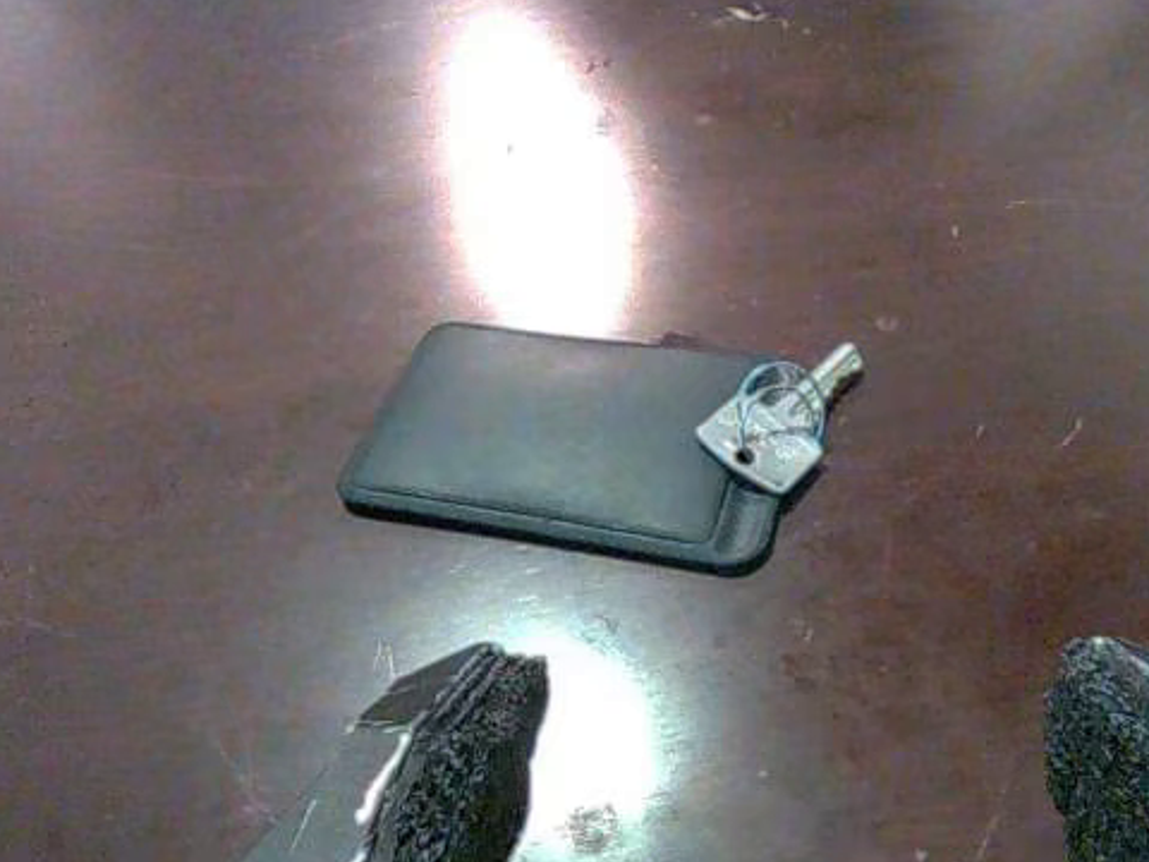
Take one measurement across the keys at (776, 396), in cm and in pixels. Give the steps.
Real size ≈ 2.6 cm
Opposite edges: (750, 371), (825, 442)
Apparent size = √((825 - 750)² + (442 - 371)²) = 103 px
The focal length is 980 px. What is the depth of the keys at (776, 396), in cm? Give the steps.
Depth = focal length × real size / apparent size = 980 × 2.6 / 103 = 24.7 cm
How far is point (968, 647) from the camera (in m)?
0.202
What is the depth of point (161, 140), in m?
0.339
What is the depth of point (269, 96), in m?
0.352
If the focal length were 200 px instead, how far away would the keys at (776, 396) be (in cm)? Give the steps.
Depth = focal length × real size / apparent size = 200 × 2.6 / 103 = 5.0 cm
